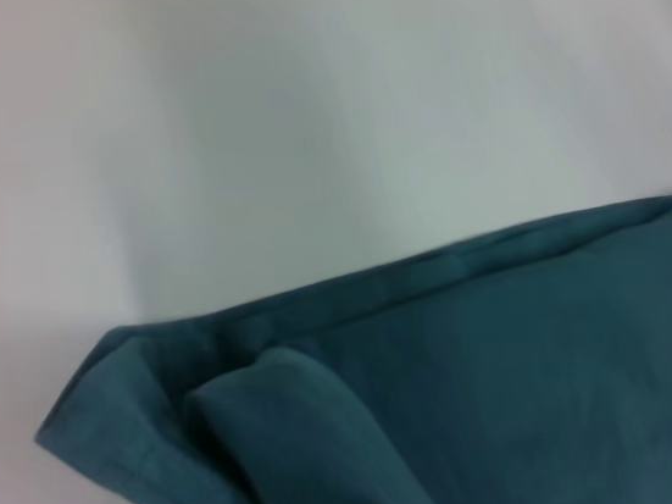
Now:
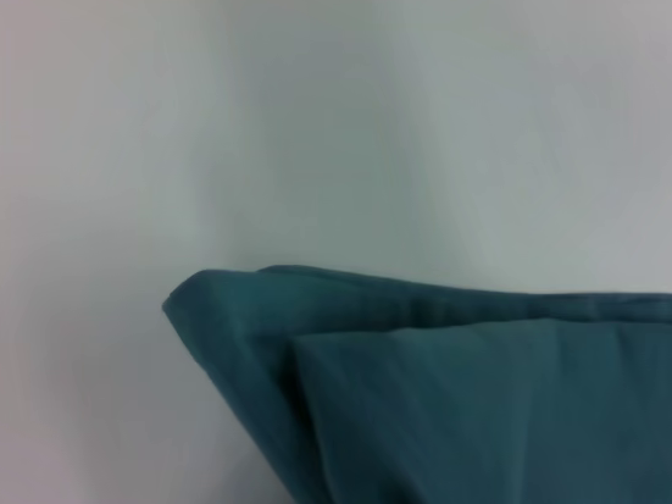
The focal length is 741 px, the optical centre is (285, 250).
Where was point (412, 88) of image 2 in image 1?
[168, 36]
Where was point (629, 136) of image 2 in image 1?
[442, 53]
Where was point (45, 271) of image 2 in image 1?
out of view
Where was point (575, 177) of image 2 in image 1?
[379, 111]
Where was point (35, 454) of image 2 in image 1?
out of view
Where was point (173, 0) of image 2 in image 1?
out of view
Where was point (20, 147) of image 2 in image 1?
out of view
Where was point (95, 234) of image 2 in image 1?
out of view
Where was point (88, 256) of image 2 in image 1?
out of view
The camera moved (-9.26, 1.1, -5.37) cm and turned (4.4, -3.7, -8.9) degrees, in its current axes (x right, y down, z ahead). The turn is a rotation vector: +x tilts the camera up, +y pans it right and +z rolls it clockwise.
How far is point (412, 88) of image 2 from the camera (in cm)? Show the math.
Same point in image 1: (168, 36)
Lens distortion: small
With the camera's turn undone = (168, 36) rotated by (-4.4, 3.7, 8.9) degrees = (247, 86)
Parallax in x = 247 - 412 = -165 px
Pixels from centre = 247 - 285 = -38 px
Depth = (focal length * move right - pixels from centre * move ahead) / parallax = (741 * (-9.26) - (-38) * (-5.37)) / (-165) = (-6861.66 - 204.06) / (-165) = -7065.72 / (-165) = 42.8 cm
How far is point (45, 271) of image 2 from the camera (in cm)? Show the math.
Same point in image 1: out of view, so can't triangulate
Depth by eye: about 31.1 cm
